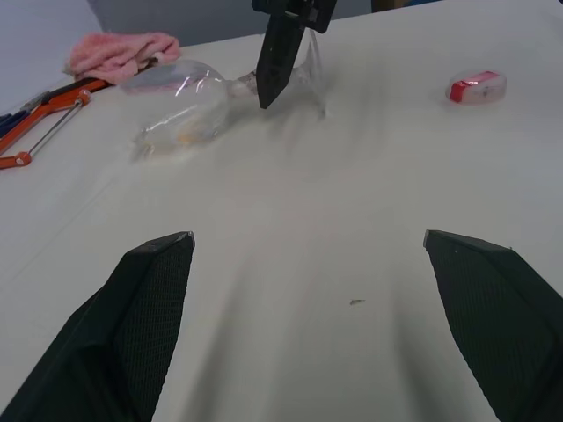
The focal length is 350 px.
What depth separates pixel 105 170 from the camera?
0.340 meters

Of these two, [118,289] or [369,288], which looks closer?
[118,289]

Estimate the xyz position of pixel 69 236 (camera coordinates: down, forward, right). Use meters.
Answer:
(0.017, 0.268, -0.164)

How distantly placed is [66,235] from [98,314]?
247 millimetres

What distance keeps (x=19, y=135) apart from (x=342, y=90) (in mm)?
436

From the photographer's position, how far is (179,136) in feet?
1.105

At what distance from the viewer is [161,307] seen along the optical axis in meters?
0.077

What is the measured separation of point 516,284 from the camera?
0.066 meters

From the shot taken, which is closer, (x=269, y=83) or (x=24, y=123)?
(x=269, y=83)

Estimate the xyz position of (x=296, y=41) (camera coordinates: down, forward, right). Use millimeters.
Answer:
(-133, 265, 12)

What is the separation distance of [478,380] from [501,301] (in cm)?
2.2

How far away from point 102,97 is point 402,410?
59.0 cm

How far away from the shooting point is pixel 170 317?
82 mm

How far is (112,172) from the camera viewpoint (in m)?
0.332

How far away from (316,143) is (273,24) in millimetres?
95

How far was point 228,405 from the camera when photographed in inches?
5.67

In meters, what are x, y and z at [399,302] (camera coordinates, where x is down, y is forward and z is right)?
(0.041, 0.161, 0.055)

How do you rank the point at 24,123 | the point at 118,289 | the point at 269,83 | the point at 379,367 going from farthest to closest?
the point at 24,123
the point at 269,83
the point at 379,367
the point at 118,289

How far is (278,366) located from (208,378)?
0.032 metres

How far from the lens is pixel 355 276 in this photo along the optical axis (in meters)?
0.177

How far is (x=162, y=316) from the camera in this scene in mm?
77

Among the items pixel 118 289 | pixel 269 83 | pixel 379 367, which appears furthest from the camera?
pixel 269 83

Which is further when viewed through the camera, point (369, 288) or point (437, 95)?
point (437, 95)
